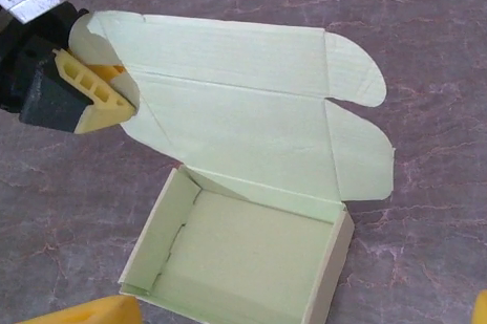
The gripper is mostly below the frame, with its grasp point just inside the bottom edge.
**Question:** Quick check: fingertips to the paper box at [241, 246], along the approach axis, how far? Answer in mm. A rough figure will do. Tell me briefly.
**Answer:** Something like 203mm.

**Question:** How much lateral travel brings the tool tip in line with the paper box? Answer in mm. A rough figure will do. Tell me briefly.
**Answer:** Around 51mm left.

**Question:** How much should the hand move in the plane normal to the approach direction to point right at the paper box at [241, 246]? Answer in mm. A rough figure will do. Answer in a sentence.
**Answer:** Move the gripper 51mm left and 142mm down.

